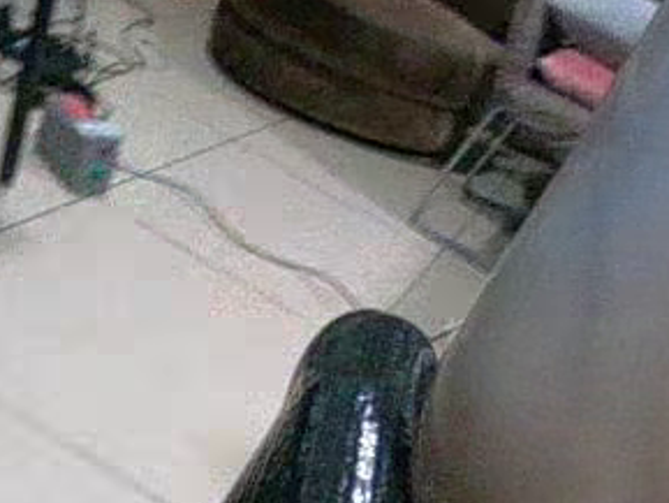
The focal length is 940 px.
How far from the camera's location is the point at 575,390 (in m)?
0.057

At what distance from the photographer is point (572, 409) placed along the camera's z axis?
2.24 inches

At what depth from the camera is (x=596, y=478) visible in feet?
0.186

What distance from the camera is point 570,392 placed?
57 millimetres

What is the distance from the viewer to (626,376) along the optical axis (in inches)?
2.16

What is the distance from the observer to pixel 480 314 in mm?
64
